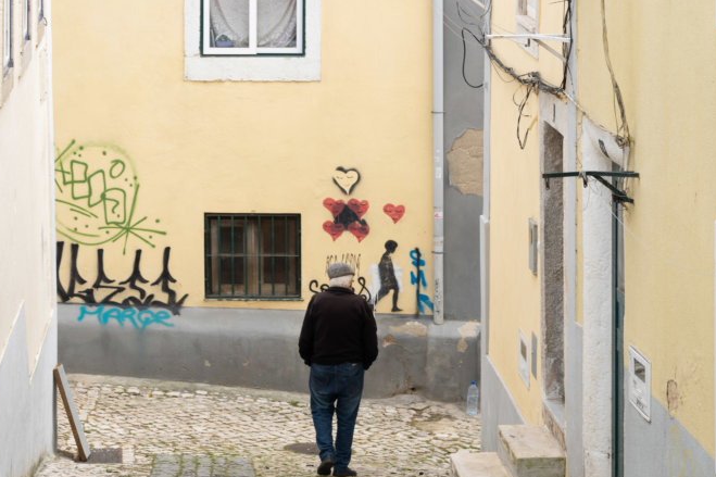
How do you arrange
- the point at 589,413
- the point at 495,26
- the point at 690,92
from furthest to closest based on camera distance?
1. the point at 495,26
2. the point at 589,413
3. the point at 690,92

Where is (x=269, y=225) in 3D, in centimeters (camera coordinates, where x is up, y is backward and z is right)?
(15, -2988, -100)

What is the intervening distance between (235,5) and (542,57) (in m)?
10.7

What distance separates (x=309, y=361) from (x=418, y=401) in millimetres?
9319

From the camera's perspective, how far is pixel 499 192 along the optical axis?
2268 centimetres

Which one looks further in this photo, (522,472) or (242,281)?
(242,281)

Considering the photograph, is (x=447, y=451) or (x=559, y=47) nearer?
(x=559, y=47)

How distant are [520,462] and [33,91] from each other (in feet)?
22.4

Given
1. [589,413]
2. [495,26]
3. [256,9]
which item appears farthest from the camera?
[256,9]

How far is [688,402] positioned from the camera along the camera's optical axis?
12.2m

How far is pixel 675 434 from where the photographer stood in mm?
12622

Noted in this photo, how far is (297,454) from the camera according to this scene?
24.5m

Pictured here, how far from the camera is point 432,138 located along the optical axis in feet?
96.6

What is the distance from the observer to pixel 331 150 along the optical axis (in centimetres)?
2959

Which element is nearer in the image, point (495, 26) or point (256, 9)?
point (495, 26)

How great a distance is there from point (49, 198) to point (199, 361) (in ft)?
18.9

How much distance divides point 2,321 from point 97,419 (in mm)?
9508

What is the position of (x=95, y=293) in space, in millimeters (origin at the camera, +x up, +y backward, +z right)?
(-628, -29710, -2977)

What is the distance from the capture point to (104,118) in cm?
2946

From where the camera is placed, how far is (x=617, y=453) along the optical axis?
15.7 metres

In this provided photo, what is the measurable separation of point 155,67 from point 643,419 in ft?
53.5

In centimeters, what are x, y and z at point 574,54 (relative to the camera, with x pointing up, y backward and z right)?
(117, -1680, 138)

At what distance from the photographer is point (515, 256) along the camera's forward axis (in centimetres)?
2119
